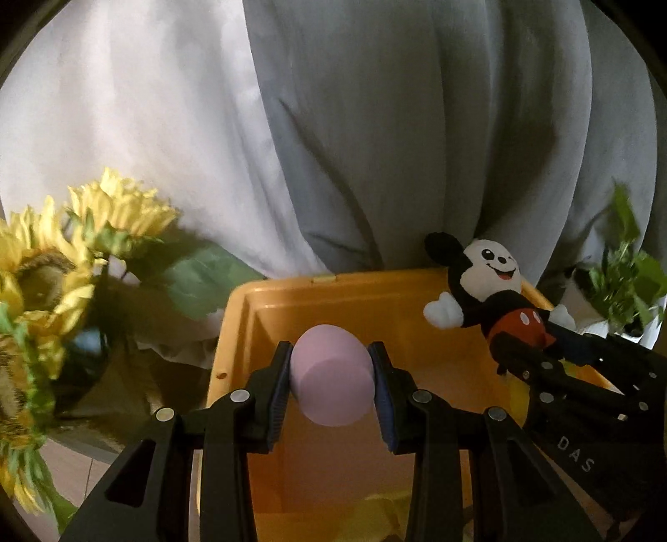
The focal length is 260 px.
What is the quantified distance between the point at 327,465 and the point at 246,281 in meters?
0.187

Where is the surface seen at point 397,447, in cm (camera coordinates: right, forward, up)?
(1.9, 6.2, -4.8)

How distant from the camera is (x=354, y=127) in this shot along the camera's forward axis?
6.50 inches

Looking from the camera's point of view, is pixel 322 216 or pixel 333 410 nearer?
pixel 333 410

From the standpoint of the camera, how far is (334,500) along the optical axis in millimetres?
167

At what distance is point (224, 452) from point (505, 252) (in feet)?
0.658

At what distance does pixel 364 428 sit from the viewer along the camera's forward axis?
0.749 ft

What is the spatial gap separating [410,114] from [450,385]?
26.4 centimetres

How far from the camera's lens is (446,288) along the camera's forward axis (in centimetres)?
23.1

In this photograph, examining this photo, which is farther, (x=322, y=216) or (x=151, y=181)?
(x=322, y=216)

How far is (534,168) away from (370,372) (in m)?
0.238

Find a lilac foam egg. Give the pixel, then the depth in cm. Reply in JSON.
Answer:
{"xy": [331, 375], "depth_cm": 9.1}

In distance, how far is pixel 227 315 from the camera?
0.581 ft

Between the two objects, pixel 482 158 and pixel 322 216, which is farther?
pixel 322 216

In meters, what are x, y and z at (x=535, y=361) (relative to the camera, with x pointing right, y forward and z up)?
(0.099, 0.090, -0.038)

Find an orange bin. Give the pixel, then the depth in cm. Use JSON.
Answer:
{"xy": [375, 300], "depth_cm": 22.2}

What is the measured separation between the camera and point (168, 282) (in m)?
0.162

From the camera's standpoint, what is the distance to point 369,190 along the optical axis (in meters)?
0.202

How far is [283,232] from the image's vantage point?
0.813 feet
